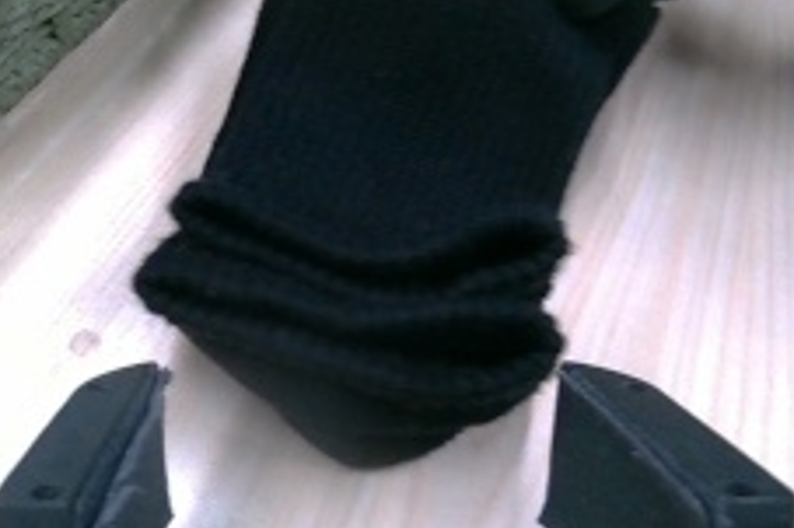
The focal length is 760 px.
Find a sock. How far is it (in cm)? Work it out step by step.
Position in the image: (351, 274)
Edge pixels: (229, 116), (556, 258)
Size in the image = sqrt((556 - 229)**2 + (258 - 116)**2) = 357 px
Actual size ~ 7.3 cm
Depth = focal length * actual size / size in the image = 760 * 7.3 / 357 = 15.5 cm
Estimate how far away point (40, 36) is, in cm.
18.0
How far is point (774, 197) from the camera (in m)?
0.216
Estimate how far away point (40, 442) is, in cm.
8.1
